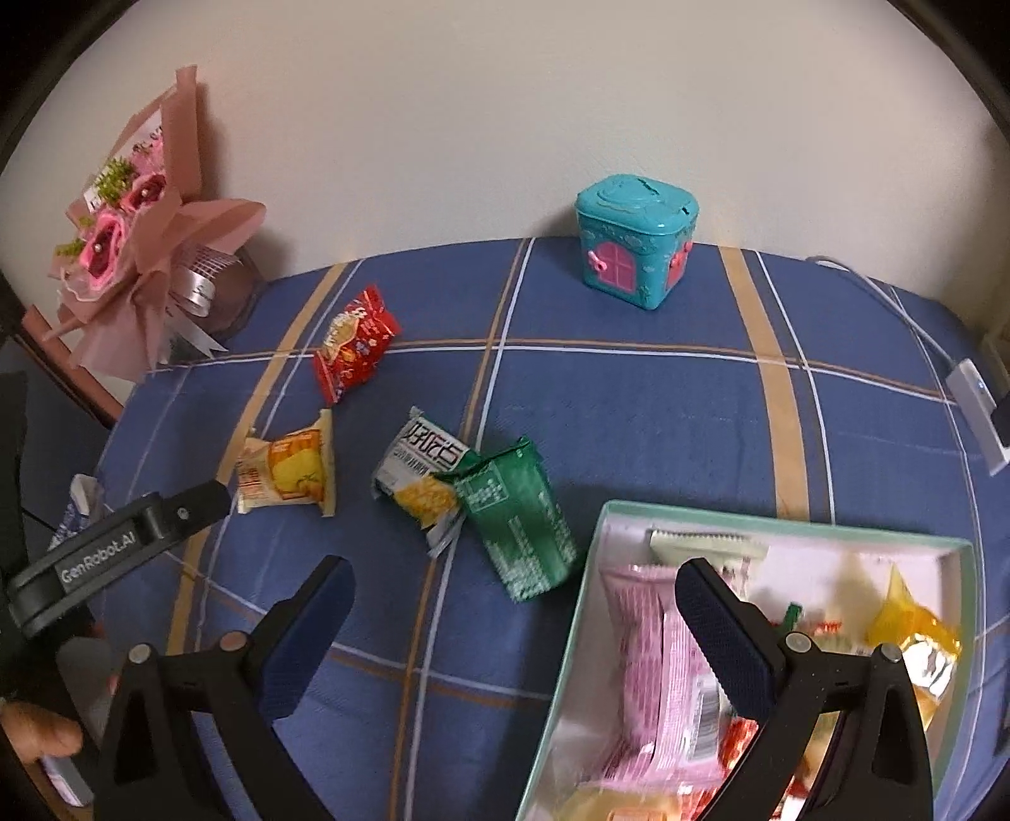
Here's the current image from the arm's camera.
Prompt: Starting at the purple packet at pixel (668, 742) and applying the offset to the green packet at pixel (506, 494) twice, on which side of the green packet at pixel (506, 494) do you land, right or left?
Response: Left

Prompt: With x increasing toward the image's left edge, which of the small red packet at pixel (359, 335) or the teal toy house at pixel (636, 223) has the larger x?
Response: The small red packet

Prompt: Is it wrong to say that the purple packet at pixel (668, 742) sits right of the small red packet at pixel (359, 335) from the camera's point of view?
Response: No

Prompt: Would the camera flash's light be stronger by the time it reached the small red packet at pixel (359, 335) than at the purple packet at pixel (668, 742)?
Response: No

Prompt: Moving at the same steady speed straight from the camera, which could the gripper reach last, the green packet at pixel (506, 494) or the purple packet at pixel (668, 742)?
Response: The green packet

